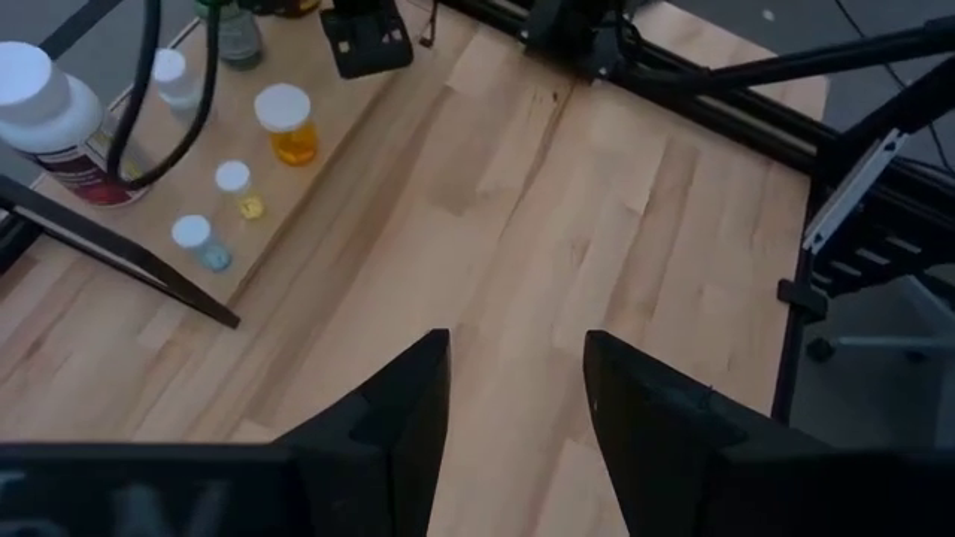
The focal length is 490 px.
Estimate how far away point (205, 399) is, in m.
0.419
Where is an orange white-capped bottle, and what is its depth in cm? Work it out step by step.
Location: (284, 103)
Endpoints: (272, 85), (310, 161)
Apparent span = sqrt((310 - 272)^2 + (161 - 85)^2) = 85 px
Real span ≈ 7.4 cm
Depth = focal length * real span / apparent span = 490 * 7.4 / 85 = 42.7 cm
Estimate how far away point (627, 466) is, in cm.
8.4
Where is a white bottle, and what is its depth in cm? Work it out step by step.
Location: (54, 118)
Endpoints: (36, 163), (92, 91)
Apparent span = sqrt((92 - 36)^2 + (163 - 91)^2) = 91 px
Real span ≈ 6.4 cm
Depth = focal length * real span / apparent span = 490 * 6.4 / 91 = 34.5 cm
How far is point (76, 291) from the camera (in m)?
0.431
